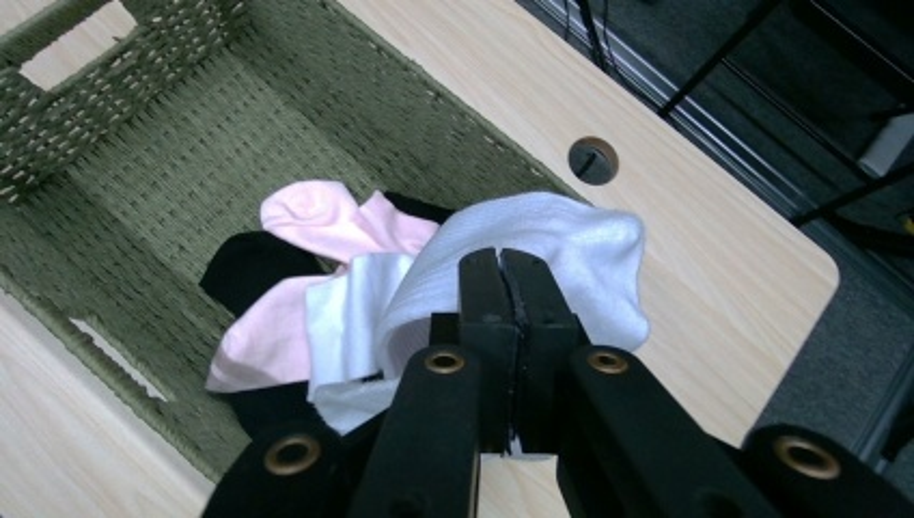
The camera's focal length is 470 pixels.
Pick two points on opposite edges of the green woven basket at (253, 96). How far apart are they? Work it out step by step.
Physical size ~ 25.7 cm
Edge pixels: (69, 346), (366, 28)
Size in pixels = sqrt((366 - 69)**2 + (346 - 28)**2) = 435 px
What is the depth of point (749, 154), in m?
1.19
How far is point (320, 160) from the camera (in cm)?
40.4
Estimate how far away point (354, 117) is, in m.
0.42
